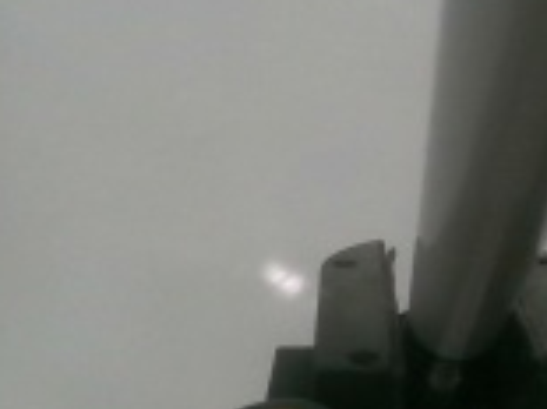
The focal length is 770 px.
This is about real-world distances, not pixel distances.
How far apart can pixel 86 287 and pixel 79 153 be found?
32 mm

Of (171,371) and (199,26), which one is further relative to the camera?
(199,26)

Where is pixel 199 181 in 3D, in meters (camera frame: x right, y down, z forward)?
(-0.014, -0.004, 0.157)

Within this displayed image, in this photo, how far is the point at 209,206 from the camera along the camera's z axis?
6.02 inches

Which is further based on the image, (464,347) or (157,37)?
(157,37)

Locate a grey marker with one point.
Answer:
(541, 89)

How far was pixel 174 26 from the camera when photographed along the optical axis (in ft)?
0.586

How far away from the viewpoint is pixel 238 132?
158mm

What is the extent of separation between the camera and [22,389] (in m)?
0.152

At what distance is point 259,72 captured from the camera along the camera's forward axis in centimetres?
16.3

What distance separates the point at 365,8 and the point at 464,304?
0.326 feet

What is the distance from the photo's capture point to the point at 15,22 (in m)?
0.201

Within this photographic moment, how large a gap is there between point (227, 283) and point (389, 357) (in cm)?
6.9

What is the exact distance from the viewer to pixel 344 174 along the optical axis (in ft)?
0.473

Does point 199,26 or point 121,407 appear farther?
point 199,26

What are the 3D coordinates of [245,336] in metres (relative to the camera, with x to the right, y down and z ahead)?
(-0.005, 0.024, 0.137)

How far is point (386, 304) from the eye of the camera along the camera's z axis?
8.8 cm
